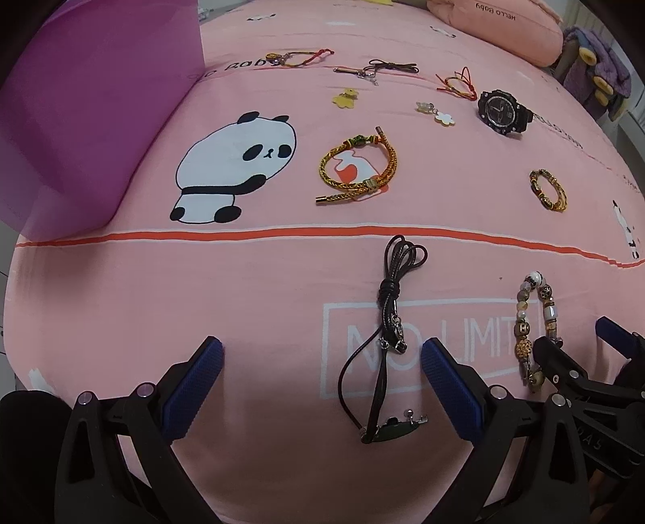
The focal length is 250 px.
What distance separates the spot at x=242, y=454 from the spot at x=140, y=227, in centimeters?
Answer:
About 15.9 cm
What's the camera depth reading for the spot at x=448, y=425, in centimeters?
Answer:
About 9.8 cm
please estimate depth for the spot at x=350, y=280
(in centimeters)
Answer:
About 12.6 cm
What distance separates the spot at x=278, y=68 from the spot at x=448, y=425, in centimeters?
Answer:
About 37.4 cm
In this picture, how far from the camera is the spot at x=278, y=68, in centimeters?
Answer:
About 22.8 cm
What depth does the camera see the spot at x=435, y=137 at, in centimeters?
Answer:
About 17.5 cm
